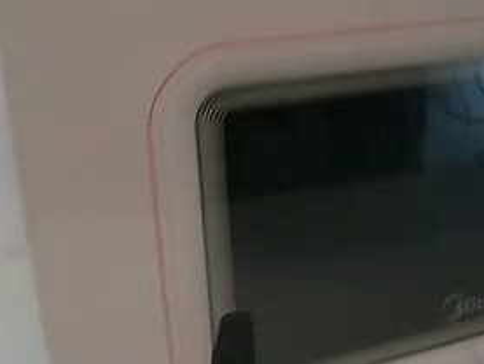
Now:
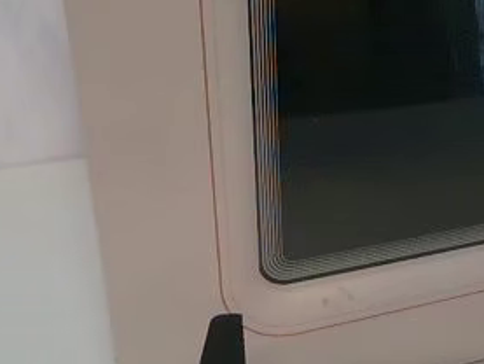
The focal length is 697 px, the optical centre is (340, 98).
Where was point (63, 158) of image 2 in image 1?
[17, 254]
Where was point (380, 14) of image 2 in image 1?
[327, 141]
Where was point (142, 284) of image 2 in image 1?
out of view
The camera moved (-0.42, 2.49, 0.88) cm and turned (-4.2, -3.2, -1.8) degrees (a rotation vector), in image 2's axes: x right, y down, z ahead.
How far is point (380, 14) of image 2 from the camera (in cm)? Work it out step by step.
Match in image 1: (327, 141)
Lens distortion: small
With the camera's turn undone = (327, 141) rotated by (4.2, 3.2, 1.8) degrees = (365, 90)
Parallax in y = 90 - 14 = 76 px
Pixels from centre = 90 - 98 = -8 px
Depth = (focal length · move down - pixels from centre · move ahead) / parallax = (697 · 2.49 - (-8) · 0.88) / 76 = (1735.53 - (-7.04)) / 76 = 1742.57 / 76 = 22.9 cm
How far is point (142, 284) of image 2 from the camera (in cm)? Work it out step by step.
Match in image 1: out of view, so can't triangulate
Depth ≈ 23.2 cm
